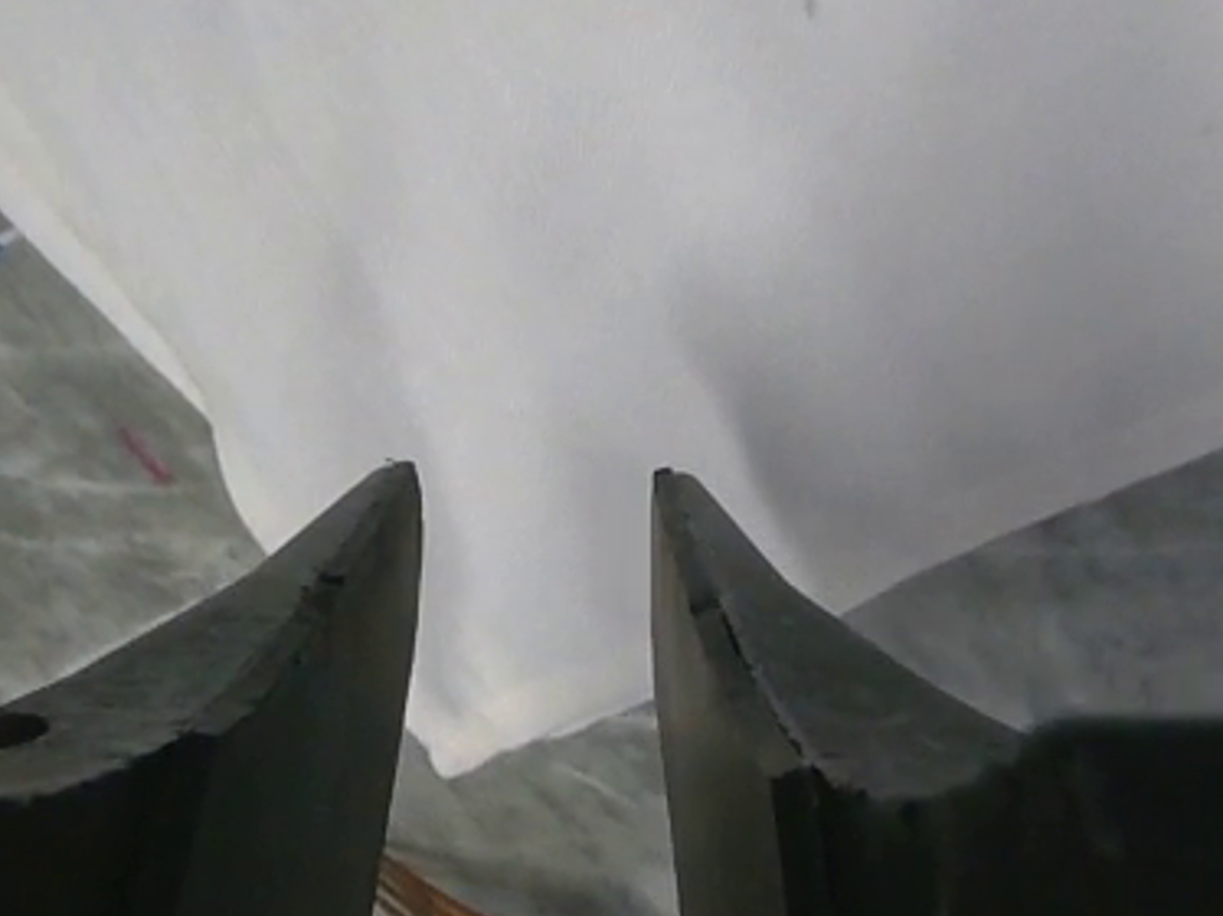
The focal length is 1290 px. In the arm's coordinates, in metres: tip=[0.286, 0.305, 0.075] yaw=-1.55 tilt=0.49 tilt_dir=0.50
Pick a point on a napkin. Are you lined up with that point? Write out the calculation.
Napkin: pixel (747, 57)
Where the gripper would land: (638, 300)
Gap right in the image ≈ 0.015 m
Gap up in the image ≈ 0.039 m
Image right, in the arm's axes = (cos(yaw), sin(yaw)) = (cos(-1.55), sin(-1.55)) = (0.021, -1.000)
Image up, in the arm's axes = (-sin(yaw), cos(yaw)) = (1.000, 0.021)
Move = gap right × image right + gap up × image up = 0.015 × (0.021, -1.000) + 0.039 × (1.000, 0.021) = (0.039, -0.014) m
Goal = tip + move = (0.286, 0.305) + (0.039, -0.014) = (0.325, 0.291) m
Length of the move = √(0.039² + (-0.014)²) = 0.041 m
Lined up (within 0.02 m)? 0.041 ≥ 0.02, so no
